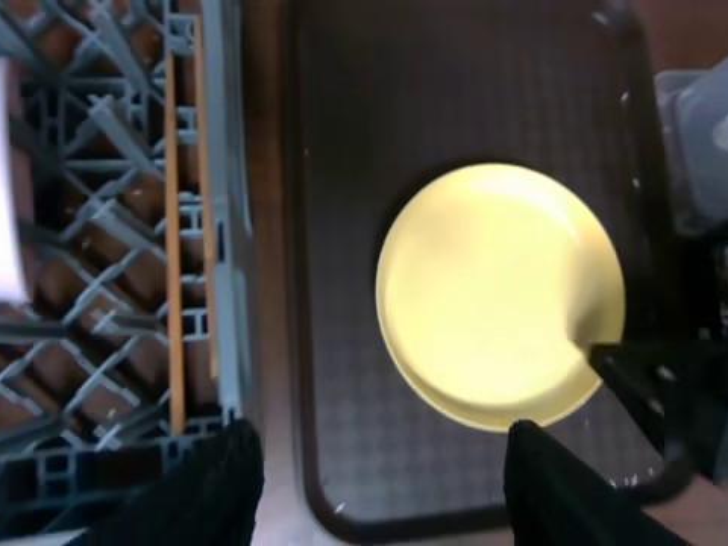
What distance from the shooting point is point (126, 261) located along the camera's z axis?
1.009ft

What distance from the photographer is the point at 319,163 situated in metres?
0.349

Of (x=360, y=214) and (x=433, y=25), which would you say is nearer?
(x=360, y=214)

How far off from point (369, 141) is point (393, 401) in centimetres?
18.4

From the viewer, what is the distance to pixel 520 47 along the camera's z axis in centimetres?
39.0

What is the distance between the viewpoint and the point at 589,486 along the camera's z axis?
66 mm

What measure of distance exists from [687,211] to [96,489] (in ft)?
1.523

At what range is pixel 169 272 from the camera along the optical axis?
1.008 feet

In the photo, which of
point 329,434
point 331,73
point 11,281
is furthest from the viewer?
point 331,73

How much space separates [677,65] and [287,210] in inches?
14.11

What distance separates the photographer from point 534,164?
0.378 m

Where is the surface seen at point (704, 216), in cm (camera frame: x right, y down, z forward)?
(27.5, -4.6, 38.7)

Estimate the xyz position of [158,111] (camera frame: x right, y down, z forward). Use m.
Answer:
(-0.134, -0.106, 0.325)

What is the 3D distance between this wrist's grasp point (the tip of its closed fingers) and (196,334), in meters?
0.240

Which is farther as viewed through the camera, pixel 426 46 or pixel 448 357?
pixel 426 46

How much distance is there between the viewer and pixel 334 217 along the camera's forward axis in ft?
1.134

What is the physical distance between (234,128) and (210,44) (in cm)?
5.8

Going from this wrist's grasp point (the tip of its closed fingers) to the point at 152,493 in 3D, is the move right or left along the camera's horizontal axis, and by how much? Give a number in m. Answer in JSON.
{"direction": "left", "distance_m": 0.030}

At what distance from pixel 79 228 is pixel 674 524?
1.529 ft

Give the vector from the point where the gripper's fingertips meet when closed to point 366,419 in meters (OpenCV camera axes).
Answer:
(0.000, 0.064, 0.236)

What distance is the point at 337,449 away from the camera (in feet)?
1.067

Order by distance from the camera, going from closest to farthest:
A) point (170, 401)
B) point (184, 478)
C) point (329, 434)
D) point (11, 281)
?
1. point (184, 478)
2. point (11, 281)
3. point (170, 401)
4. point (329, 434)

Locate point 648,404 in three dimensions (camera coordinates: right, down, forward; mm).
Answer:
(168, 77, 284)

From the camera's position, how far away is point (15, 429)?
286 millimetres

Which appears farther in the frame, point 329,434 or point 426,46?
point 426,46

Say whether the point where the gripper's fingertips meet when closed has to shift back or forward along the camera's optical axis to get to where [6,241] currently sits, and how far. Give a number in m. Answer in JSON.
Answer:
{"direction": "forward", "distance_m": 0.108}
